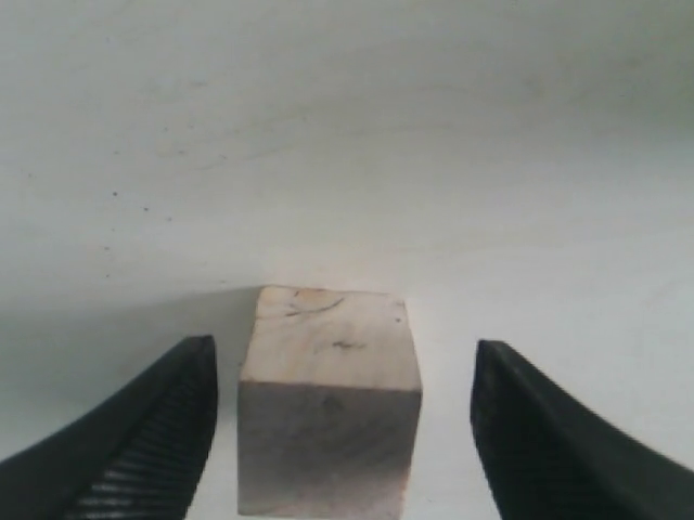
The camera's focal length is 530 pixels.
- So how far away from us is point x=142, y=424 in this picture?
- ~0.080 metres.
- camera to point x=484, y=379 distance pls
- ~0.111 metres.
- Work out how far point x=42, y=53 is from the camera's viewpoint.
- ~0.121 metres.
